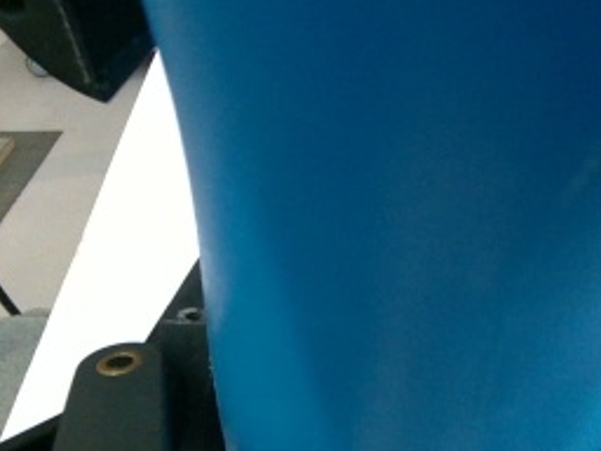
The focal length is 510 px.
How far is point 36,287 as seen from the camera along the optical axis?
1113 millimetres

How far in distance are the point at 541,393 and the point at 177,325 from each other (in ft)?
0.186

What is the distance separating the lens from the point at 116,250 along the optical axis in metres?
0.252

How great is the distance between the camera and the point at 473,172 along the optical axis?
0.041m

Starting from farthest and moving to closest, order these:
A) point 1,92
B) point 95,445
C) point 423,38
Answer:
1. point 1,92
2. point 95,445
3. point 423,38

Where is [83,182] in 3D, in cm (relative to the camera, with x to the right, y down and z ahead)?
(-57.9, -11.5, 139.6)

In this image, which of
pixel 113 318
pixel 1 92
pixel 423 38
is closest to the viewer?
pixel 423 38

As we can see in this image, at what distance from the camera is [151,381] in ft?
0.231

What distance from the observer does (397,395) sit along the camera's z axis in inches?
2.11

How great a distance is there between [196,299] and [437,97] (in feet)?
0.230

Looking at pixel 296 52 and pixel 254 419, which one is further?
pixel 254 419

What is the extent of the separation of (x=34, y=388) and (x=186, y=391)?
0.488ft

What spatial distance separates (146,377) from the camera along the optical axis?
0.071 m

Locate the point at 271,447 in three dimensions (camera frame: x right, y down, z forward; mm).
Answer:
(-4, 29, 65)

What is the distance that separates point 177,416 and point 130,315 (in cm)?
15.4

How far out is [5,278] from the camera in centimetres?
113.6

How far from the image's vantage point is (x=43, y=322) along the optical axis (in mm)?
343

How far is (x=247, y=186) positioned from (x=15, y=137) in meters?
1.766

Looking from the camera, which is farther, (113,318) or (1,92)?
(1,92)

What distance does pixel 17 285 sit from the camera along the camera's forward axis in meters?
1.119

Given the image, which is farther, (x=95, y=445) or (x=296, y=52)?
(x=95, y=445)

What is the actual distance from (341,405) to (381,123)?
0.106 feet

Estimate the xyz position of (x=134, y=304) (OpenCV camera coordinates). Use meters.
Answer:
(-0.072, 0.035, 0.225)
